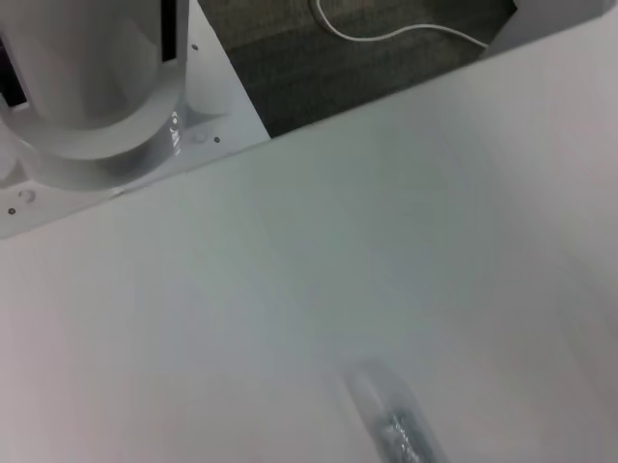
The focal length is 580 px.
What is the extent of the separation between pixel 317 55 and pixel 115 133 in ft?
2.088

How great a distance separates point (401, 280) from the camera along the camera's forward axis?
0.215m

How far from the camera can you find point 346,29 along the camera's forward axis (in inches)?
47.81

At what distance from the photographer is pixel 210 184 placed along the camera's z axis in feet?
0.689

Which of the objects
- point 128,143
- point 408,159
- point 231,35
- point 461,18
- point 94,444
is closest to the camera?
point 94,444

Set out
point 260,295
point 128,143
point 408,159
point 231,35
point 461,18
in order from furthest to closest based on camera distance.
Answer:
point 461,18, point 231,35, point 128,143, point 408,159, point 260,295

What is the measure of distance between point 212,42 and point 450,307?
0.700m

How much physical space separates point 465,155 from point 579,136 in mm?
57

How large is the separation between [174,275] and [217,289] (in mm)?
15

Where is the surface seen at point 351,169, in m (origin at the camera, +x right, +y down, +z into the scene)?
(0.014, -0.025, 0.225)

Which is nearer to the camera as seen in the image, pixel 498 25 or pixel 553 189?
pixel 553 189

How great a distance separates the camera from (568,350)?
0.222 metres

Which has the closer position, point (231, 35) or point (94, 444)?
point (94, 444)

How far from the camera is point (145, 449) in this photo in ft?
0.588

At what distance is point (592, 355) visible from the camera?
22.4 centimetres

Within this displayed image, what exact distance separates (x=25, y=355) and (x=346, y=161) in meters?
0.128

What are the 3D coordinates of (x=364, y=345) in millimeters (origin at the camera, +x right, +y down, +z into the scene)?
(17, 39, 204)

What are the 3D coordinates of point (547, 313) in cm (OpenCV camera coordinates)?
(8.9, 3.1, 22.5)

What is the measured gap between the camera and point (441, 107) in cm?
24.3

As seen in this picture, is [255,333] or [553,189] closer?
[255,333]

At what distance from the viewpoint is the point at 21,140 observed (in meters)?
0.597

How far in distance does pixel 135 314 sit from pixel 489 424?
0.415ft

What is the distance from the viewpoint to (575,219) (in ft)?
0.792
